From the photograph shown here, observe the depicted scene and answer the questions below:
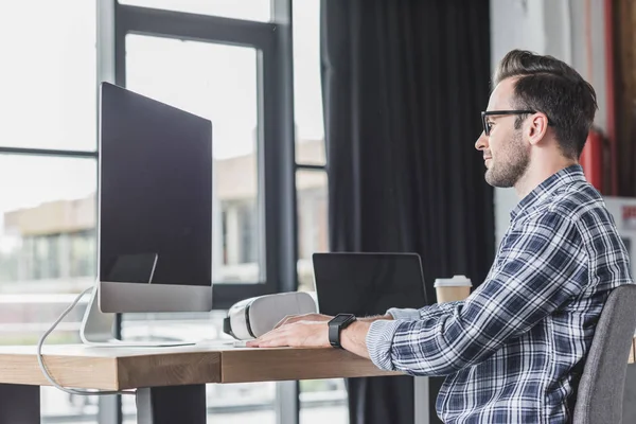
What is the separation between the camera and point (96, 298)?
1.97 metres

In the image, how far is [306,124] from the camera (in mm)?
3627

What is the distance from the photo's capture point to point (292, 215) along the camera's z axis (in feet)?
11.4

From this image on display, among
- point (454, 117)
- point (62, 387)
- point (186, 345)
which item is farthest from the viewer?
point (454, 117)

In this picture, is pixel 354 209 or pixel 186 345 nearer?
pixel 186 345

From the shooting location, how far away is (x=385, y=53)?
3.63 metres

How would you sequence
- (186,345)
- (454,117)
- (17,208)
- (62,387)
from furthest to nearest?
1. (454,117)
2. (17,208)
3. (186,345)
4. (62,387)

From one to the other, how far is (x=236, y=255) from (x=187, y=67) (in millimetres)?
753

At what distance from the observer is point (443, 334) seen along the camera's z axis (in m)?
1.55

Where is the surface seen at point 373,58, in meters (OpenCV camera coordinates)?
(0.22, -0.61, 3.61)

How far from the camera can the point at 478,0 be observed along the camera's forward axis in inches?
153

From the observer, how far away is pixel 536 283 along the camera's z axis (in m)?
1.51

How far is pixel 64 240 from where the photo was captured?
3.23m

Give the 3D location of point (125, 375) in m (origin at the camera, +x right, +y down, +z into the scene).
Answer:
(-0.29, 0.24, 1.35)

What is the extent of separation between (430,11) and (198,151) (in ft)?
6.01

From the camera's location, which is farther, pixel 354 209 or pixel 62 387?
pixel 354 209

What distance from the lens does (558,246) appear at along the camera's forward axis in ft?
5.01

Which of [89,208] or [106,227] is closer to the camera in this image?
[106,227]

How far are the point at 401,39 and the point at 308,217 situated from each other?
0.82 metres

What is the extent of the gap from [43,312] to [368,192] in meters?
1.27

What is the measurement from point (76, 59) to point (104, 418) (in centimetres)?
128

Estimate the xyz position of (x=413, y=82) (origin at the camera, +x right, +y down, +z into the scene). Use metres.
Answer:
(0.39, -0.53, 3.69)

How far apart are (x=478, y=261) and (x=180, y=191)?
192cm
